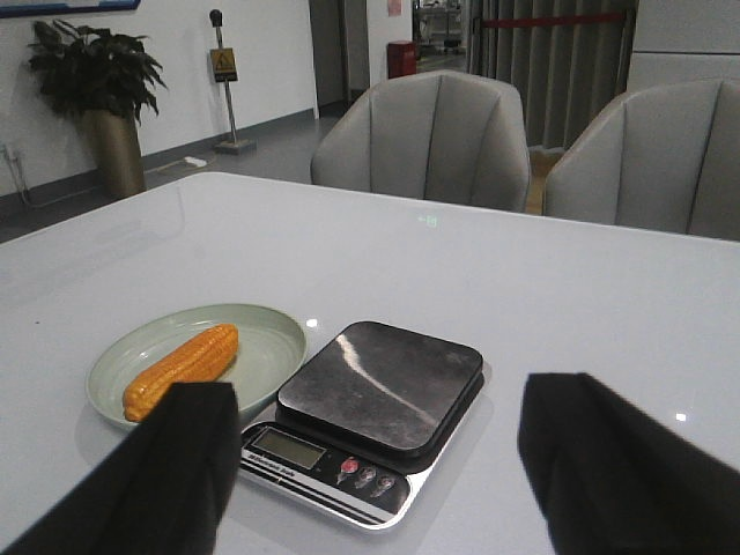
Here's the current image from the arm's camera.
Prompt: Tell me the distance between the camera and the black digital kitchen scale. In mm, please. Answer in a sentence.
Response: The black digital kitchen scale is at a depth of 415 mm.

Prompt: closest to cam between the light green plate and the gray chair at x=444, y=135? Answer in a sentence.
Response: Of the light green plate and the gray chair at x=444, y=135, the camera is closer to the light green plate.

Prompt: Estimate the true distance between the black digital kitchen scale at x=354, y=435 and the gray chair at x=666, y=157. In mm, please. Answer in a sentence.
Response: Going straight from the black digital kitchen scale at x=354, y=435 to the gray chair at x=666, y=157 covers 892 mm.

